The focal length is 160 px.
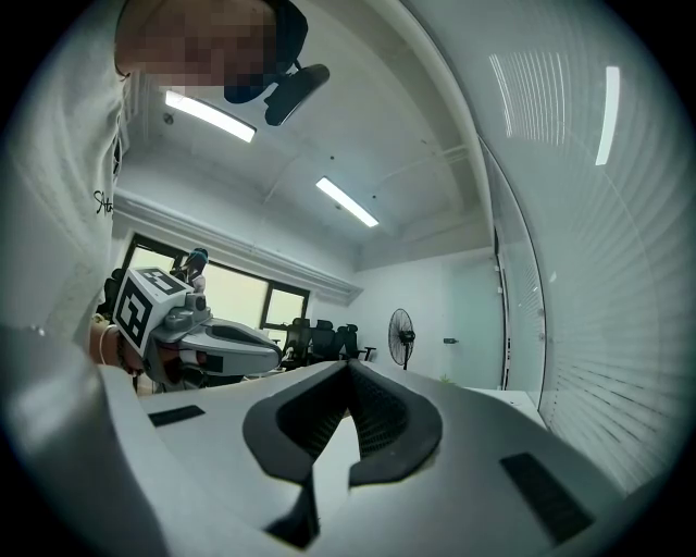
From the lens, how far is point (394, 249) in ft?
11.738

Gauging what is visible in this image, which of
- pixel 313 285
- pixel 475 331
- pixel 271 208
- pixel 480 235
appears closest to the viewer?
pixel 475 331

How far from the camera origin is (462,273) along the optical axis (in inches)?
94.00

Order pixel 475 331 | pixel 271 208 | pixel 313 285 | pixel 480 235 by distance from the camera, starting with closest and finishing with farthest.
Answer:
pixel 475 331, pixel 480 235, pixel 271 208, pixel 313 285

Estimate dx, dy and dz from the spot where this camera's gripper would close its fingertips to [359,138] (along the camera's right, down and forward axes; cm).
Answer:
(14.2, -195.2, 171.8)

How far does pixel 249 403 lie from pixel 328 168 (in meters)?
2.801

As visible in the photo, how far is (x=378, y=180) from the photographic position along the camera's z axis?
2320 millimetres

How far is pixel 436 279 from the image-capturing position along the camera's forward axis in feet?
8.845

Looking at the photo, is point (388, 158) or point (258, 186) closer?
point (388, 158)

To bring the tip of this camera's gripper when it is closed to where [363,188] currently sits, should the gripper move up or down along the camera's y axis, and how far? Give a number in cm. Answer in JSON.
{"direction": "up", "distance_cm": 163.7}

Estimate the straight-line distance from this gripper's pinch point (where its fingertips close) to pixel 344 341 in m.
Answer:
3.179

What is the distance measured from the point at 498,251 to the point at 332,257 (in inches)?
125.95

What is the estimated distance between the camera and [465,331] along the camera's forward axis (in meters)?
2.102

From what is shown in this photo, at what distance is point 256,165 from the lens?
7.098 ft

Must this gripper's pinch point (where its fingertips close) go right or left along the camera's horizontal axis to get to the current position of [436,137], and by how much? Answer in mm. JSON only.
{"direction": "right", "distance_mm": 1176}

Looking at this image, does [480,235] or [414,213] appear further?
[414,213]

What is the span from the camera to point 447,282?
2.535 meters

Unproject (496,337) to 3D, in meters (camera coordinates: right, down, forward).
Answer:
(2.050, 0.819, 1.769)

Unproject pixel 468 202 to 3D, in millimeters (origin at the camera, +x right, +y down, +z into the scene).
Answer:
(2243, -1442, 2551)

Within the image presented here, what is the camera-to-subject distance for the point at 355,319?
3763 millimetres

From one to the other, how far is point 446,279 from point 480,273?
55.8cm

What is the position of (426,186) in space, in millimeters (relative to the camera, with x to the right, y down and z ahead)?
(1319, -1579, 2438)

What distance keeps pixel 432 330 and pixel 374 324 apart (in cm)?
120.4

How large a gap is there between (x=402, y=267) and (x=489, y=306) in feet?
5.744

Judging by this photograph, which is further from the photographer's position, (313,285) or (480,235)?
(313,285)

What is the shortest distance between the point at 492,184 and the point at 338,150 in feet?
6.523

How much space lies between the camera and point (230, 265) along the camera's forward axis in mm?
2488
